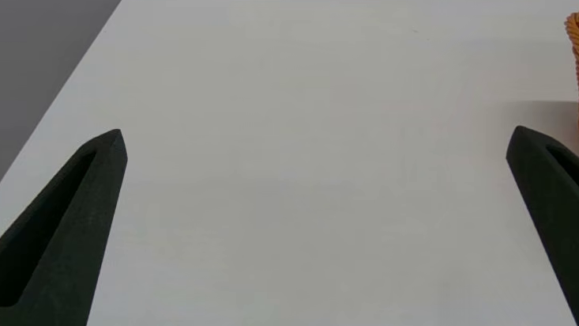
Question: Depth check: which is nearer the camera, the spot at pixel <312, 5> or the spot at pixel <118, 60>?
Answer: The spot at pixel <118, 60>, by the look of it.

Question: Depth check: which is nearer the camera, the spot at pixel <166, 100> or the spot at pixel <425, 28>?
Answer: The spot at pixel <166, 100>, by the look of it.

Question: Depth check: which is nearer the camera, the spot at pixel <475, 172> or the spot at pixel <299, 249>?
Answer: The spot at pixel <299, 249>, by the look of it.

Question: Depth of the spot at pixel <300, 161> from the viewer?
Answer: 0.426 m, roughly.

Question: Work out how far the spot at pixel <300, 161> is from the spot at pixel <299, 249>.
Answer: About 0.093 m, straight-line.

